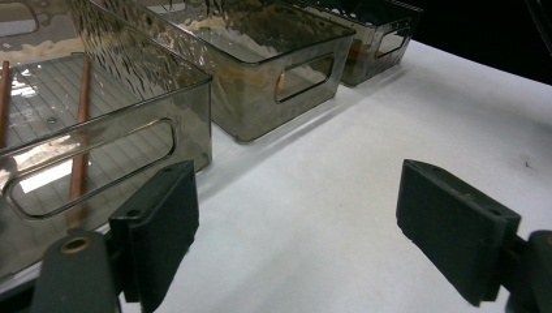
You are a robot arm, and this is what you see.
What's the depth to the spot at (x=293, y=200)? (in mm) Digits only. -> 213
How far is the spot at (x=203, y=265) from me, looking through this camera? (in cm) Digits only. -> 16.8
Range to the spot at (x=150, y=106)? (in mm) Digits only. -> 155
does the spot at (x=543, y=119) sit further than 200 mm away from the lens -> yes
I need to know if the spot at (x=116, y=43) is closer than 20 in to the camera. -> yes
